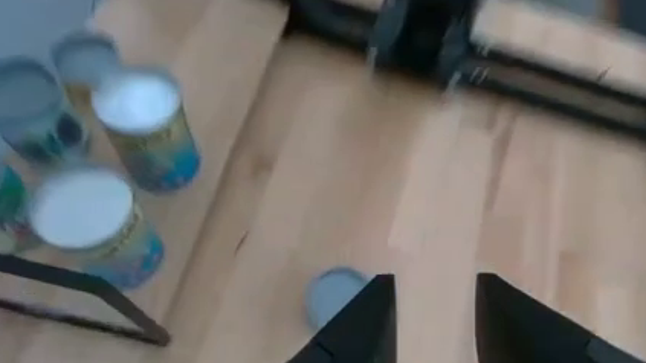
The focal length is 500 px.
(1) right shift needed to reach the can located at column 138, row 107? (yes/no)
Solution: no
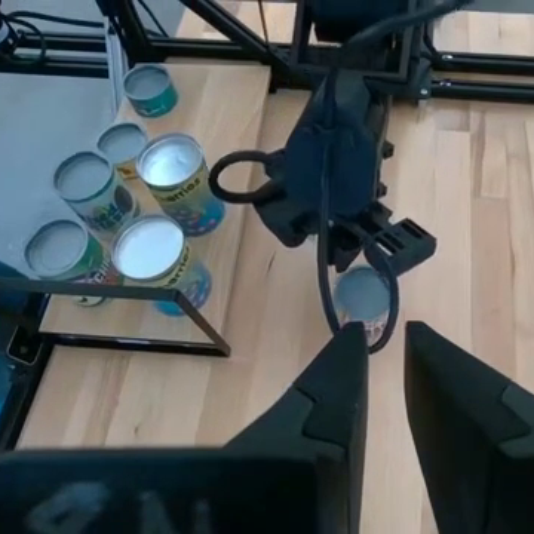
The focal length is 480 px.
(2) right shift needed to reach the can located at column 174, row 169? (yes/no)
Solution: no
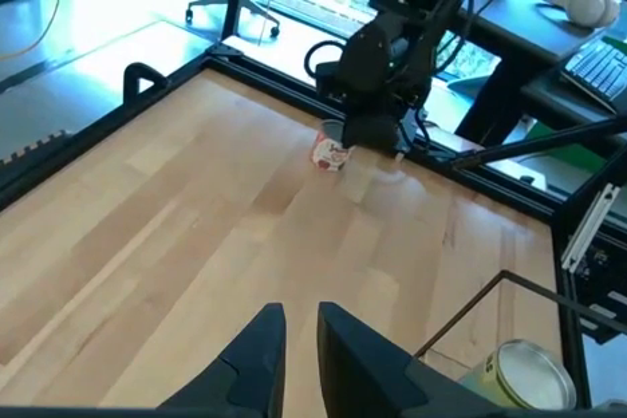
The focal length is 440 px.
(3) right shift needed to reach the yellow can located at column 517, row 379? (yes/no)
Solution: yes
